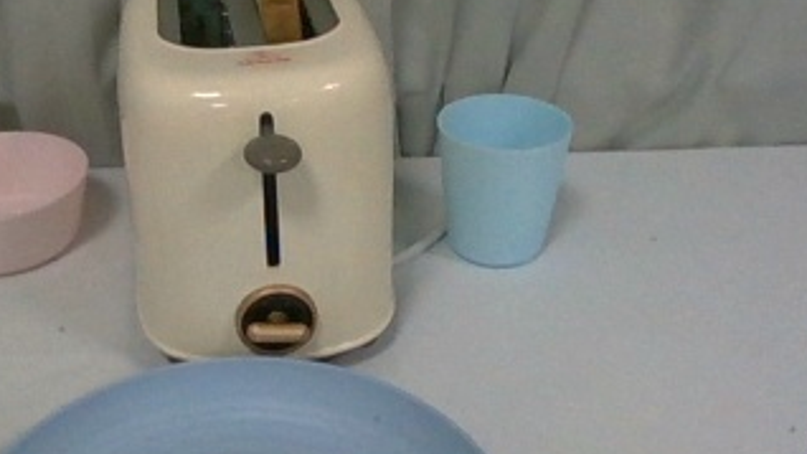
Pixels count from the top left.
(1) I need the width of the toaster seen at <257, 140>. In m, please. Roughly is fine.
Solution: 0.13 m
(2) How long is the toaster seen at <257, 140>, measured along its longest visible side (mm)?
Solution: 184 mm
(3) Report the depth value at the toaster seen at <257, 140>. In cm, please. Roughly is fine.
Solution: 43 cm
